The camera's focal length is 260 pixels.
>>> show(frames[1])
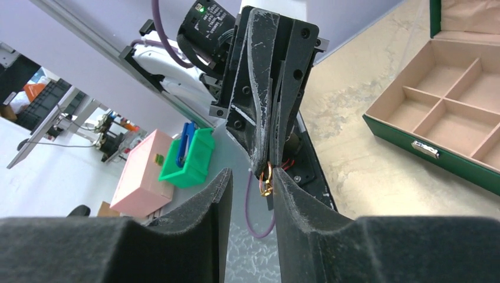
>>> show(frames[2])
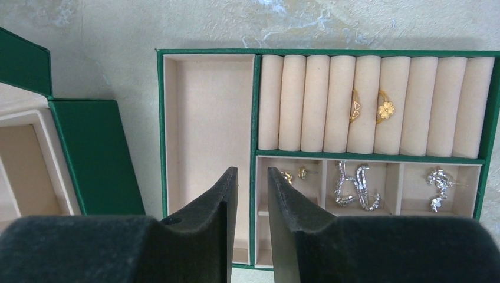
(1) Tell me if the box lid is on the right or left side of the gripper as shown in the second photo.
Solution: left
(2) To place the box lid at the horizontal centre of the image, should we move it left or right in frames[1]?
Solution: left
